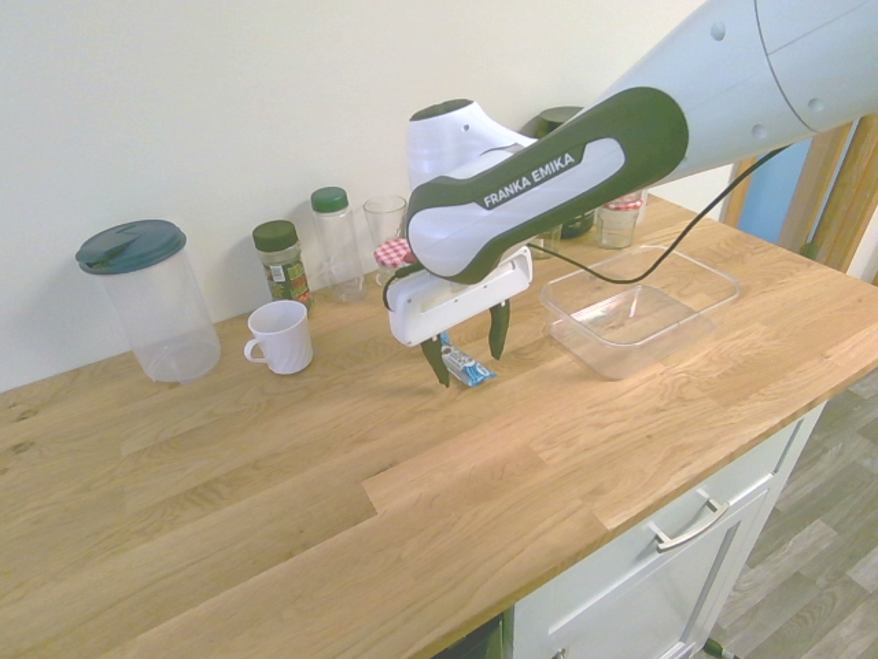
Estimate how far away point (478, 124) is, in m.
0.515
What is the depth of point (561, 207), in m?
0.384
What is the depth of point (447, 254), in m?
0.456
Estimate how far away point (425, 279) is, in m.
0.616
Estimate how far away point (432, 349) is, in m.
0.673
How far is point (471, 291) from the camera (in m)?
0.655
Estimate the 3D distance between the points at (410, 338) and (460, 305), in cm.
7.4
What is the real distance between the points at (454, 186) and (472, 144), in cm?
10.9
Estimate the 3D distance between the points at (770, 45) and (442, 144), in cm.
29.1
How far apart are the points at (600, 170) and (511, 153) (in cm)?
15.4
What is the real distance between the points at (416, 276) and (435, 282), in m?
0.023
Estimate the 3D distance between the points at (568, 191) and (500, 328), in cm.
36.1
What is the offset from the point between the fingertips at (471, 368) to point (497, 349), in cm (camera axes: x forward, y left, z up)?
-0.2, -3.6, 2.7
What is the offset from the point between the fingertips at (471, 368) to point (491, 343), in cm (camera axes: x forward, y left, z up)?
0.6, -2.9, 3.4
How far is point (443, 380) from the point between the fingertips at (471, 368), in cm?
5.1
